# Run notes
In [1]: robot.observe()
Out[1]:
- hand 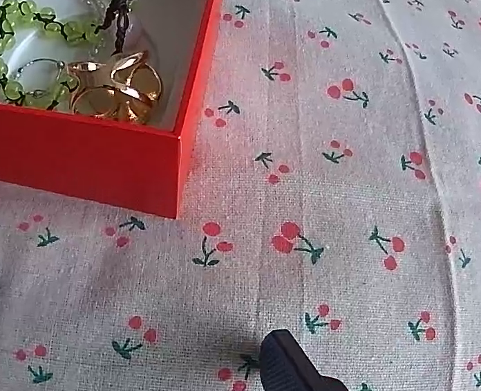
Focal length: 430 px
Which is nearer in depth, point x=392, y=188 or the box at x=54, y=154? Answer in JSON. {"answer": "box at x=54, y=154"}
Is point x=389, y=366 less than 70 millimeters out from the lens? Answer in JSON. {"answer": false}
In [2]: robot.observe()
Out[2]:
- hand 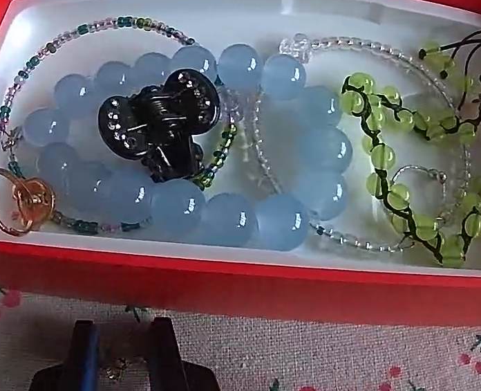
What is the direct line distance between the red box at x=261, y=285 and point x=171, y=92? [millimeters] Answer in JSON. {"answer_mm": 44}
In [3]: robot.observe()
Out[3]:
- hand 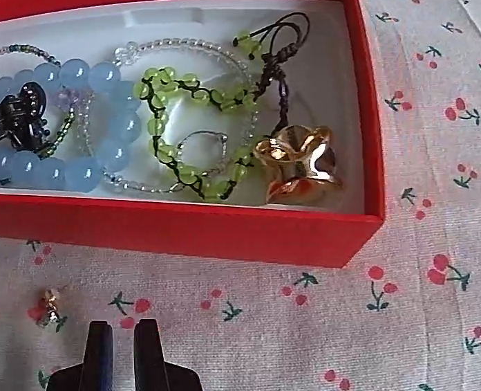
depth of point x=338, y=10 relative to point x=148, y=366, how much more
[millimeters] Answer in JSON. {"answer_mm": 55}
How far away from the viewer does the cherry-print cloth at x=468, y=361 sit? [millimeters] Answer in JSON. {"answer_mm": 132}
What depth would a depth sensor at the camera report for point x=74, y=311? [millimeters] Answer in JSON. {"answer_mm": 147}
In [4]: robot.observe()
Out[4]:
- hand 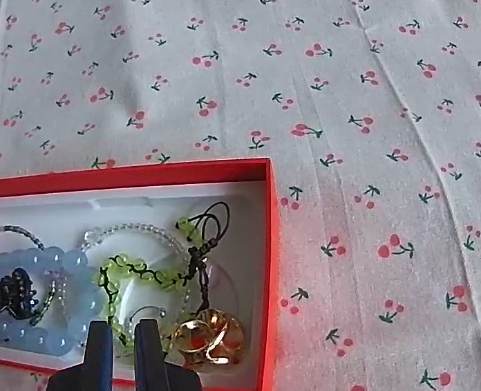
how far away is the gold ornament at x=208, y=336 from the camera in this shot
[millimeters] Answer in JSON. {"answer_mm": 149}
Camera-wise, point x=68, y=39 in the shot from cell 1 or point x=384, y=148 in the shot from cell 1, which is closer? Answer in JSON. {"answer": "point x=68, y=39 in the shot from cell 1"}
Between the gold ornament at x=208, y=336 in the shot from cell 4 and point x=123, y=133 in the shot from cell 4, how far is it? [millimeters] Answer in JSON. {"answer_mm": 158}
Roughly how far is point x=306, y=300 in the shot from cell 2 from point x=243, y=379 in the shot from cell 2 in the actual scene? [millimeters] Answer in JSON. {"answer_mm": 35}
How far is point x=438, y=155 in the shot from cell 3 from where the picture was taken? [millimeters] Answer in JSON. {"answer_mm": 170}
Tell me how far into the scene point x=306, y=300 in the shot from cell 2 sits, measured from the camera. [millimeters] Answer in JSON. {"answer_mm": 90}
